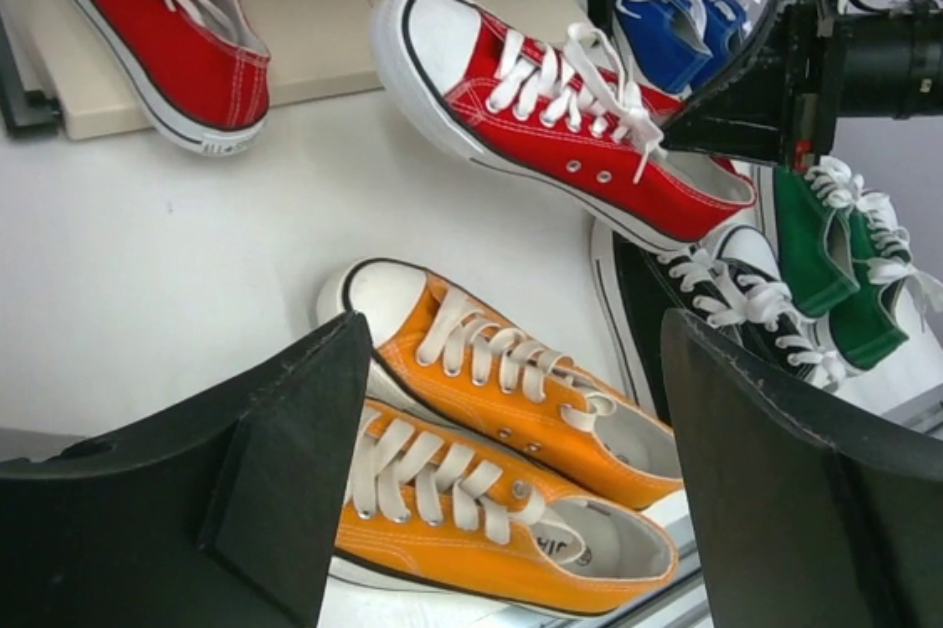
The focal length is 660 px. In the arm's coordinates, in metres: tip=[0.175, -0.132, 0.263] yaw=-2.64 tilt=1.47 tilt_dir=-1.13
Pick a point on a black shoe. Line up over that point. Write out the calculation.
Black shoe: pixel (726, 277)
Going straight down, the gripper lands at: (284, 520)
Error right in the picture ≈ 0.256 m
Error up in the picture ≈ 0.170 m
Picture right, in the arm's axes = (cos(yaw), sin(yaw)) = (cos(-2.64), sin(-2.64)) = (-0.877, -0.481)
Picture up, in the arm's axes = (-sin(yaw), cos(yaw)) = (0.481, -0.877)
Move = error right · picture right + error up · picture up = 0.256 · (-0.877, -0.481) + 0.170 · (0.481, -0.877) = (-0.143, -0.272) m
Target = tip + move = (0.175, -0.132) + (-0.143, -0.272) = (0.032, -0.404) m
Distance to move = √((-0.143)² + (-0.272)²) = 0.307 m
Lined up before the move (within 0.02 m)? 0.307 ≥ 0.02, so no
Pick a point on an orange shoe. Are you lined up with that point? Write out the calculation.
Orange shoe: pixel (454, 364)
Going straight down, the gripper lands at: (284, 520)
Error right in the picture ≈ 0.068 m
Error up in the picture ≈ 0.080 m
Picture right, in the arm's axes = (cos(yaw), sin(yaw)) = (cos(-2.64), sin(-2.64)) = (-0.877, -0.481)
Picture up, in the arm's axes = (-sin(yaw), cos(yaw)) = (0.481, -0.877)
Move = error right · picture right + error up · picture up = 0.068 · (-0.877, -0.481) + 0.080 · (0.481, -0.877) = (-0.021, -0.103) m
Target = tip + move = (0.175, -0.132) + (-0.021, -0.103) = (0.154, -0.235) m
Distance to move = √((-0.021)² + (-0.103)²) = 0.105 m
Lined up (within 0.02 m)? 0.105 ≥ 0.02, so no
